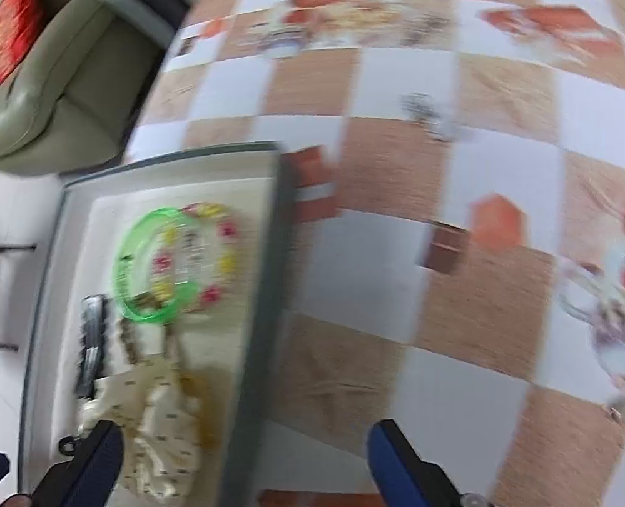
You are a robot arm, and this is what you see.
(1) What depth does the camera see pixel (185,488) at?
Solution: 17.8 centimeters.
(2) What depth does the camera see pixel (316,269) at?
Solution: 21.6 centimeters.
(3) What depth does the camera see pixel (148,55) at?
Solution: 105.1 centimeters.
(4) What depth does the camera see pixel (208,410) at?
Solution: 20.7 centimeters.
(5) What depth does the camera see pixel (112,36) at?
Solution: 84.4 centimeters.
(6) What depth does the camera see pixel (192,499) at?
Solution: 19.1 centimeters.
